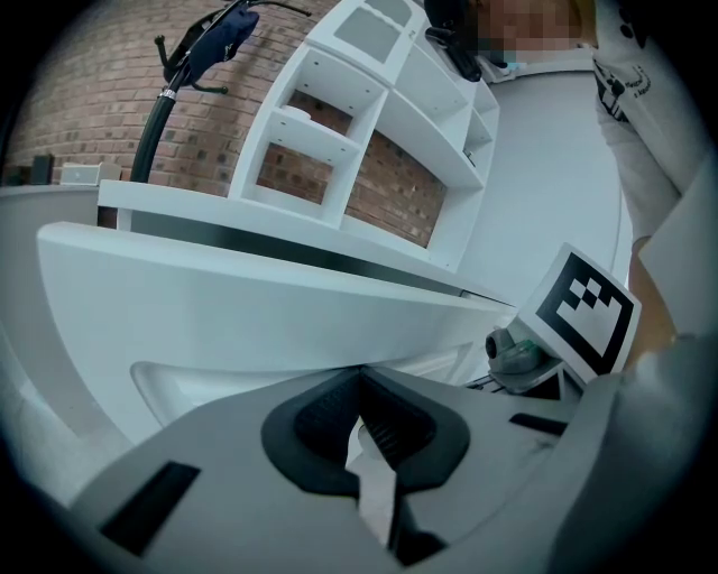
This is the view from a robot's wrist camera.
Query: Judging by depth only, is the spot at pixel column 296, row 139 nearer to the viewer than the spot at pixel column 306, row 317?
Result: nope
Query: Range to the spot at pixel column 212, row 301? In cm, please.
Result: 6.9
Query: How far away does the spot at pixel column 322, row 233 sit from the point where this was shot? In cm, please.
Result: 11.0
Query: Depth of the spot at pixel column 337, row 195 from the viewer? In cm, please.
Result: 51.1
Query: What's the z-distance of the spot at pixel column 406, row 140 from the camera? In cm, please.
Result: 65.4
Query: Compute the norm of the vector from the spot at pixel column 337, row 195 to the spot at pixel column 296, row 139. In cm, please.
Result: 23.4
